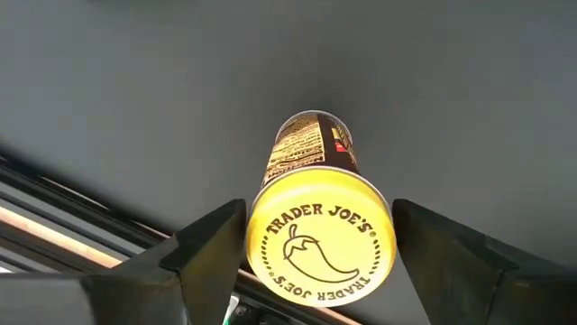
Query: i need the depth for the yellow lid near <321, 243>
No need to be exact. Don't use digits.
Result: nine centimetres
